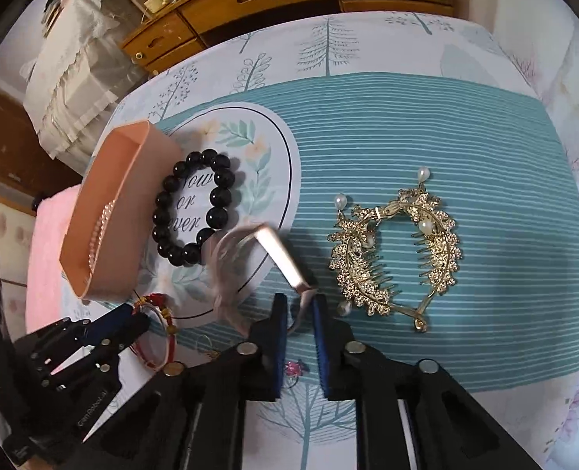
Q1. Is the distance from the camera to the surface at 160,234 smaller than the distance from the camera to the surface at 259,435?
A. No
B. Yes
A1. A

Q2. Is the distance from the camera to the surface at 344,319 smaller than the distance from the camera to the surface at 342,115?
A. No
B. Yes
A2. B

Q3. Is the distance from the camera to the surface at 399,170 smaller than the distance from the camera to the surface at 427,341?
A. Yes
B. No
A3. B

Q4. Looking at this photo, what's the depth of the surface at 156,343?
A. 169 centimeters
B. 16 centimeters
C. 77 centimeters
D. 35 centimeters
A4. B

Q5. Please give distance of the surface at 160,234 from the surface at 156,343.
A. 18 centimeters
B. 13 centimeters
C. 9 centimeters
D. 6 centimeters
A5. C

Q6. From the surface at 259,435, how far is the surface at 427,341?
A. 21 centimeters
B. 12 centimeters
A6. B

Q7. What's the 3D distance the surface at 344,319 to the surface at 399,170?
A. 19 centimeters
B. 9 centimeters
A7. B

